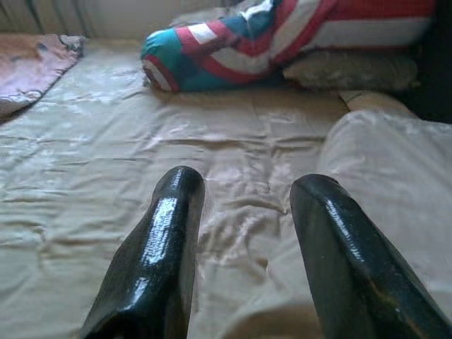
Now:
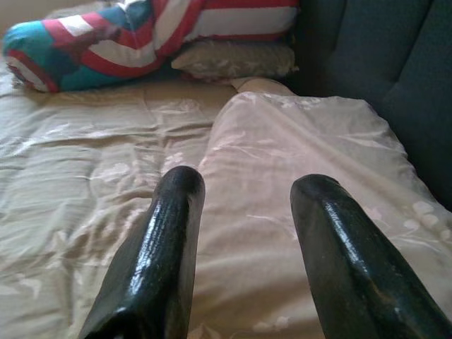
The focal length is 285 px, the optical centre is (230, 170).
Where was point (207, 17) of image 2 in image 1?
[329, 28]
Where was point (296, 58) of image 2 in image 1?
[418, 73]
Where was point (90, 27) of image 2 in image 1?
[215, 35]
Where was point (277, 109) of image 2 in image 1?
[400, 135]
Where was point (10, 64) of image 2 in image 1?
[145, 66]
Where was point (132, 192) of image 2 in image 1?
[246, 199]
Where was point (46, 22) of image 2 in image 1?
[178, 31]
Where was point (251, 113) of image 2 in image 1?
[371, 136]
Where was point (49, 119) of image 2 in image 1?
[171, 118]
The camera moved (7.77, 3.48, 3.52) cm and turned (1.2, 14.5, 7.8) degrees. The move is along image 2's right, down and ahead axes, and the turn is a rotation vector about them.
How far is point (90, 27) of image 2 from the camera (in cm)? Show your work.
Same point in image 1: (215, 35)
Lens distortion: small
With the camera's turn undone = (215, 35) rotated by (-1.2, -14.5, -7.8) degrees = (122, 43)
Shift in x = 122 - 90 = 32 px
Pixels from centre = 122 - 230 = -108 px
Depth = (focal length * move right - pixels from centre * move ahead) / shift = (285 * 7.77 - (-108) * 3.52) / 32 = (2214.45 - (-380.16)) / 32 = 2594.61 / 32 = 81.1 cm
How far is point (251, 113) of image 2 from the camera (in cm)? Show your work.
Same point in image 1: (371, 136)
Lens distortion: small
With the camera's turn undone = (371, 136) rotated by (-1.2, -14.5, -7.8) degrees = (285, 132)
Shift in x = 285 - 251 = 34 px
Pixels from centre = 285 - 230 = 55 px
Depth = (focal length * move right - pixels from centre * move ahead) / shift = (285 * 7.77 - 55 * 3.52) / 34 = (2214.45 - 193.6) / 34 = 2020.85 / 34 = 59.4 cm
